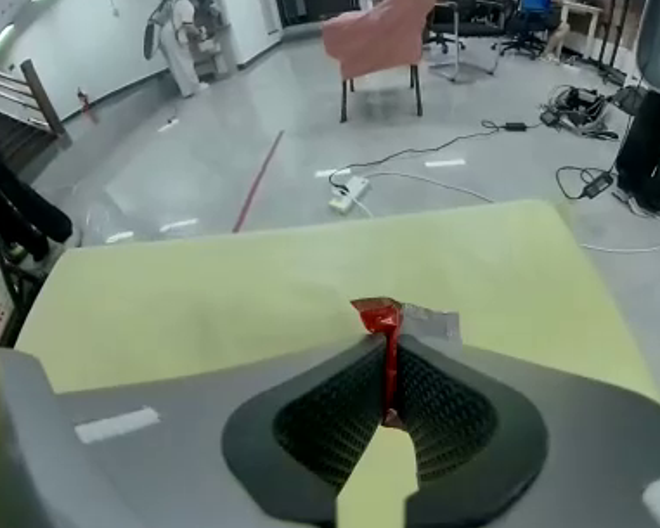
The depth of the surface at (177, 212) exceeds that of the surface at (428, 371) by 47.6 inches.
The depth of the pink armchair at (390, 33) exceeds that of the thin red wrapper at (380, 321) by 35.6 inches.
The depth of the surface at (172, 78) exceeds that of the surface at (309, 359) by 118.3 inches.
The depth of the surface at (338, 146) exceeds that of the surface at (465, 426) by 48.2 inches.
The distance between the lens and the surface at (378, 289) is 11.6 inches.
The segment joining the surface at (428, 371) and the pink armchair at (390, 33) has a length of 61.2 inches.
